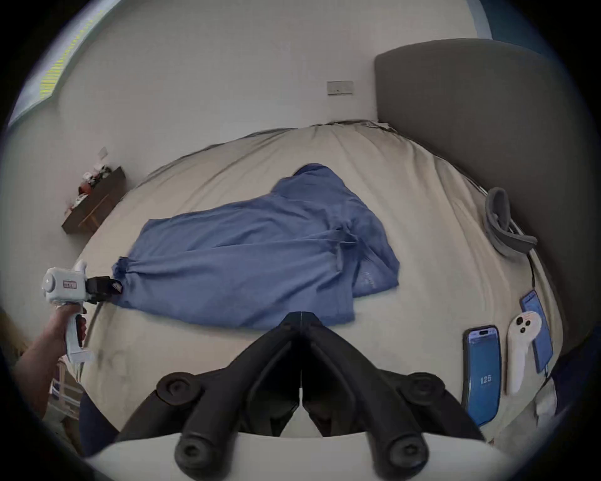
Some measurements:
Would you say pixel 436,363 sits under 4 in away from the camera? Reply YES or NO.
NO
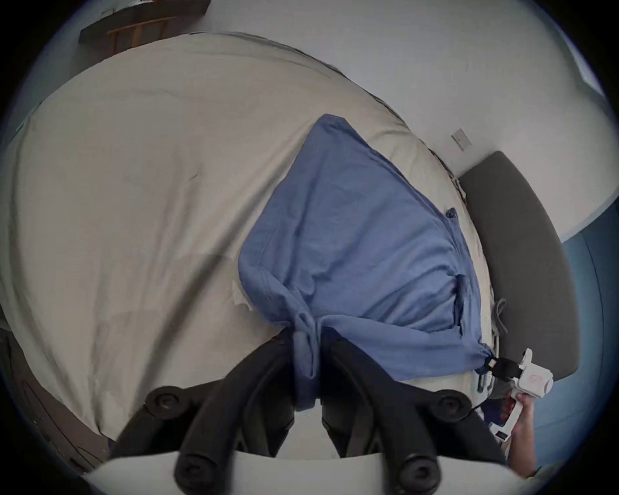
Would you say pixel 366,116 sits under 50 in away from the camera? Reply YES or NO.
YES
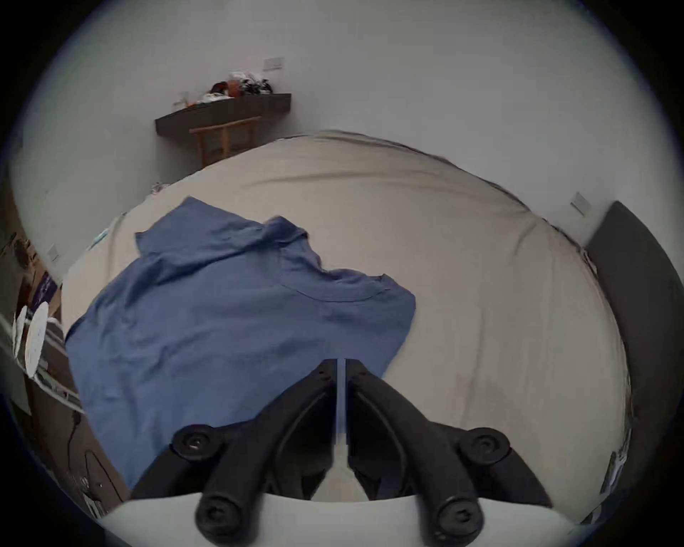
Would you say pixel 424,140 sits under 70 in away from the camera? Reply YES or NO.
YES
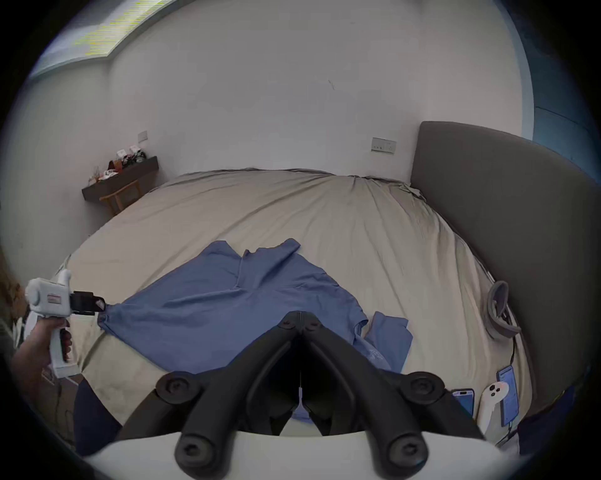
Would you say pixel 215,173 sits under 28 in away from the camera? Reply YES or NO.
NO
